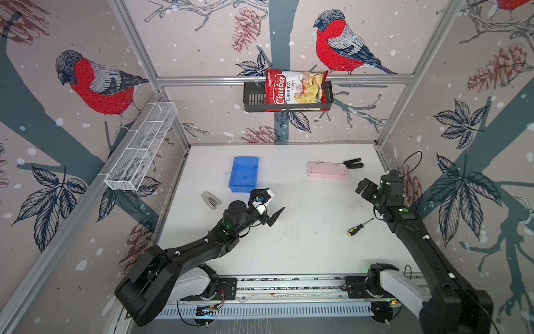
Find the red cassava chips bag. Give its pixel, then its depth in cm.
(283, 86), 88.5 cm
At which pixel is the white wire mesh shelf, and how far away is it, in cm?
(143, 141), 81.4 cm
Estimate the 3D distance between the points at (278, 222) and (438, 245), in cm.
67.5
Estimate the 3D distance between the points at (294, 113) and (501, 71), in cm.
76.8
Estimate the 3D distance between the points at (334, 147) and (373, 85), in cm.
40.9
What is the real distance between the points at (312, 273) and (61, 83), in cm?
99.8
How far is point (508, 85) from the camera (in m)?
0.57
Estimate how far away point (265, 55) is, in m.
0.90
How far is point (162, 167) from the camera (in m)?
1.03
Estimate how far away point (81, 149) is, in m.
0.61
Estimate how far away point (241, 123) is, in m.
1.17
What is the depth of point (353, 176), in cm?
108.1
